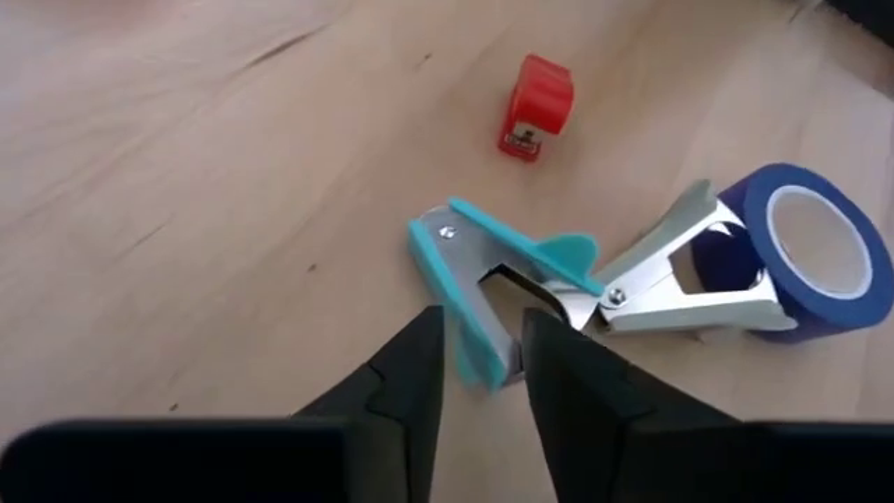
Question: Suppose someone pokes the blue tape roll so it slides right in the picture; does it go away from the centre or toward the centre of the frame?
Answer: Away from the centre

Question: Viewed from the camera, which direction does the teal staple remover at (475,343) move if it trades places with the pale grey staple remover at (669,281): left or right?
Answer: Right

Question: Would 'it's to the left of the blue tape roll' be a correct hint for locating the pale grey staple remover at (669,281) in this photo?
Answer: Yes

